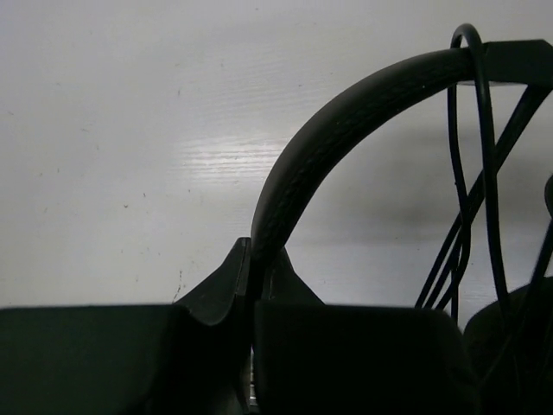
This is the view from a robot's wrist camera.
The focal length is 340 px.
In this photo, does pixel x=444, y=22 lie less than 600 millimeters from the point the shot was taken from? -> Yep.
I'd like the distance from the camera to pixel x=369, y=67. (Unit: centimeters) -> About 29.5 centimeters.
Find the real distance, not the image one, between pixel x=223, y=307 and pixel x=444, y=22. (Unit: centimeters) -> About 30.8 centimeters.
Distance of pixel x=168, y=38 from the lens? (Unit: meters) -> About 0.327 meters.
